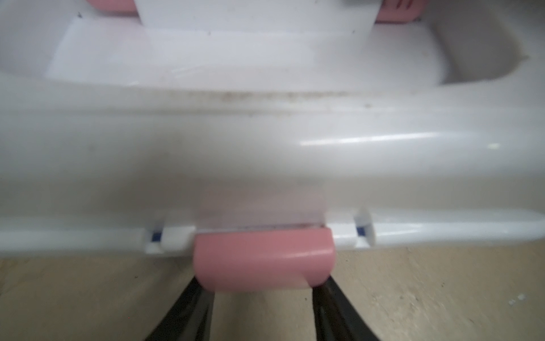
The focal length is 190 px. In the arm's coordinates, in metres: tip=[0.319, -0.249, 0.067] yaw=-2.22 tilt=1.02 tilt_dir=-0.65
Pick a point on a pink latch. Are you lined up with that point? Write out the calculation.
Pink latch: at (264, 259)
Where the gripper would land if lowered straight down: (260, 275)
Error right in the image: about 0.002 m
Error up in the image: about 0.001 m
Image right, in the arm's axes = (cos(yaw), sin(yaw)) = (cos(-2.22), sin(-2.22)) = (-0.605, -0.797)
Image up, in the arm's axes = (-sin(yaw), cos(yaw)) = (0.797, -0.605)
Move = error right * image right + error up * image up = 0.002 * (-0.605, -0.797) + 0.001 * (0.797, -0.605) = (0.000, -0.002) m
Target = tip + move = (0.319, -0.249) + (0.000, -0.002) = (0.319, -0.251) m
Length of the move = sqrt(0.000^2 + (-0.002)^2) = 0.002 m
Lined up (within 0.02 m)? 0.002 < 0.02, so yes
